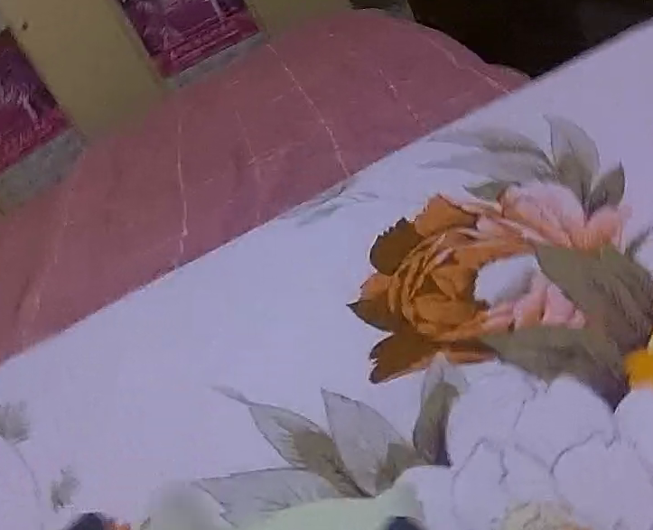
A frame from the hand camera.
Prompt: depth from camera for the surface at (241, 32)
[centimetres] Return JSON.
Response: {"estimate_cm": 229.9}

Prompt: Which of the surface at (119, 430) and the surface at (326, 26) is the camera farther from? Return JSON.
Response: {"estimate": "surface at (326, 26)"}

Prompt: Is the surface at (628, 73) more than 86 centimeters from where the picture was taken? Return JSON.
Response: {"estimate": false}

Prompt: Depth reading at the surface at (97, 256), in centimetres? Return JSON.
Response: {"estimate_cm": 114.8}

Prompt: Compute the depth of the surface at (247, 144) in camera coordinates. [centimetres] Return JSON.
Response: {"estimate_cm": 127.6}

Prompt: i need the depth for the surface at (333, 140)
[centimetres] Return JSON.
Response: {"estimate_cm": 113.2}

